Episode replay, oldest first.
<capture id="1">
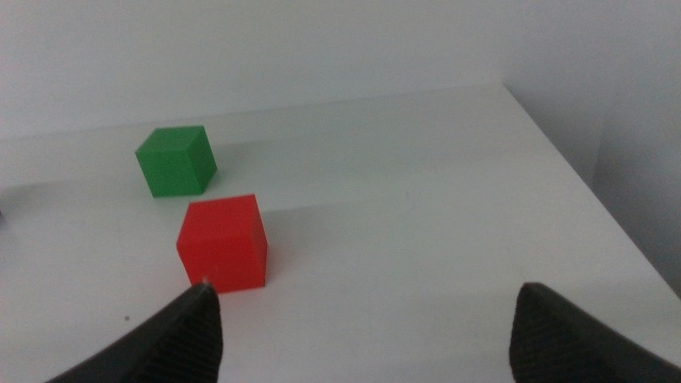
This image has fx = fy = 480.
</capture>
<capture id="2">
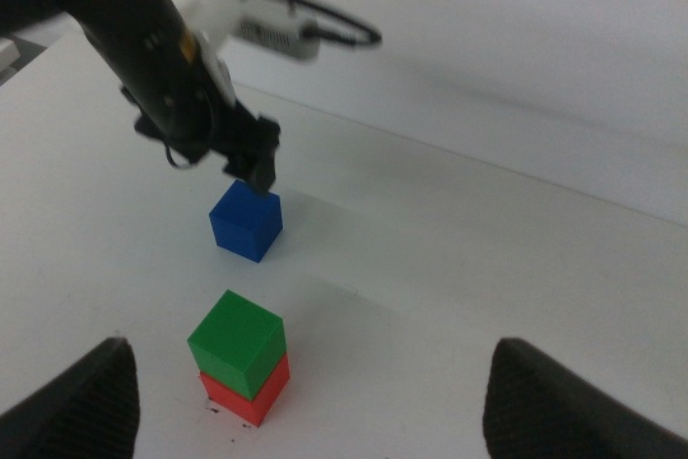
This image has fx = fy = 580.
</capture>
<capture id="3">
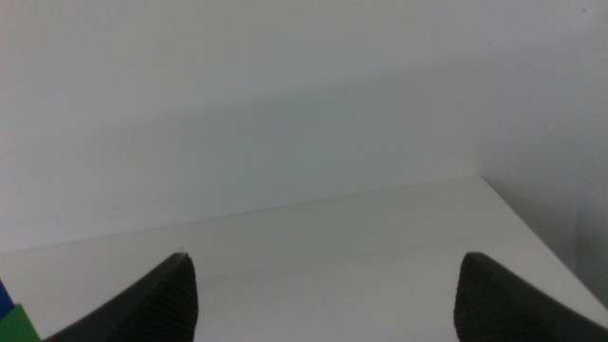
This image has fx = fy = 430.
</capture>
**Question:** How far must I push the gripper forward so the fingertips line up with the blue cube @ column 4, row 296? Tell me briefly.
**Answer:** 0.177 meters more.

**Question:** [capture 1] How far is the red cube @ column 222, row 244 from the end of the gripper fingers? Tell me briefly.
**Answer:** About 0.219 meters straight-line.

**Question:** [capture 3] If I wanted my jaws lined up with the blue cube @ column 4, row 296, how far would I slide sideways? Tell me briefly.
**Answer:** Close to 0.239 meters to the left.

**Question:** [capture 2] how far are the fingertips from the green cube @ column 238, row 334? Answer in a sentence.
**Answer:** The fingertips are 0.294 meters from the green cube @ column 238, row 334.

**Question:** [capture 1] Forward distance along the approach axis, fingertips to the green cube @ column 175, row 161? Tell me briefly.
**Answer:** Roughly 0.329 meters.

